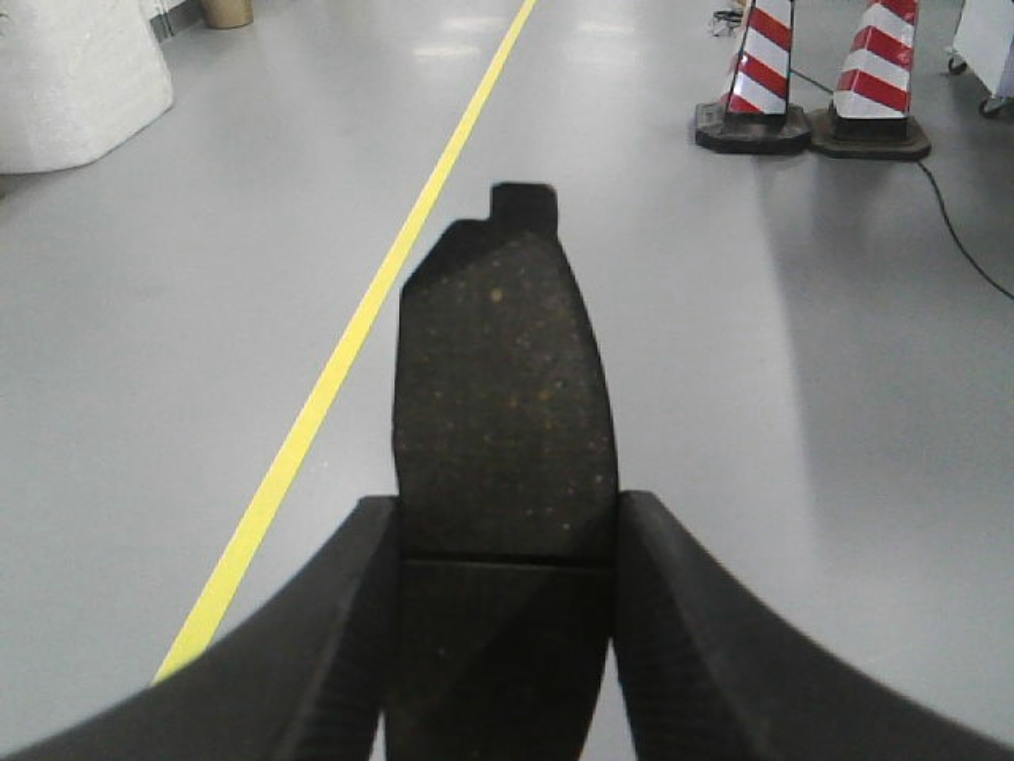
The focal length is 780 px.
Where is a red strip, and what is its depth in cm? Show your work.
Location: (867, 86)
Edge pixels: (841, 77), (908, 101)
Apparent span = √((908 - 841)² + (101 - 77)²) = 71 px
Real span ≈ 21.4 cm
Distance from the camera = focal length × real span / apparent span = 780 × 21.4 / 71 = 235.1 cm
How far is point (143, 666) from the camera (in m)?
1.192
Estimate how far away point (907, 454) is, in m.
1.482
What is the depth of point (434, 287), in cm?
12.7
